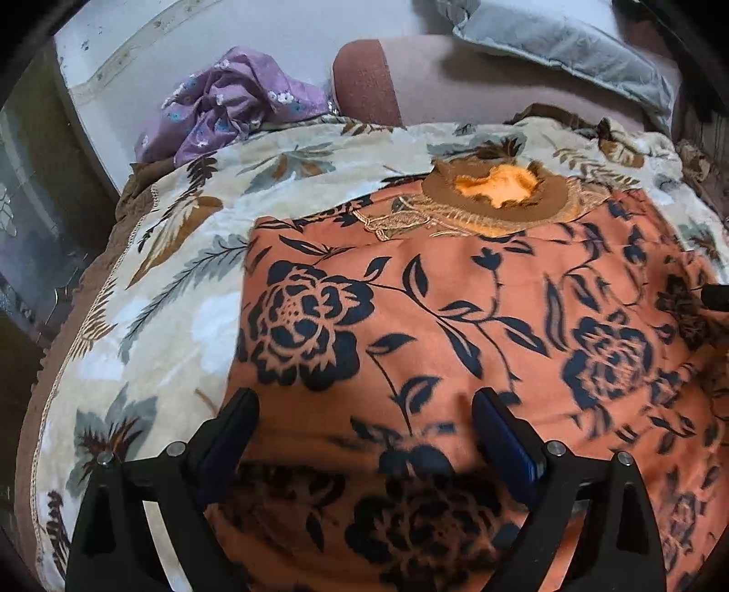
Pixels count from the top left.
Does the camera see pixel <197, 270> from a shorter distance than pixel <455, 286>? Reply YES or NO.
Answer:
NO.
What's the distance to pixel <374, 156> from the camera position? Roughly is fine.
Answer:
32 centimetres.
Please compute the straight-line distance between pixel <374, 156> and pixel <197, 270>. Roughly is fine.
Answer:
25 centimetres.
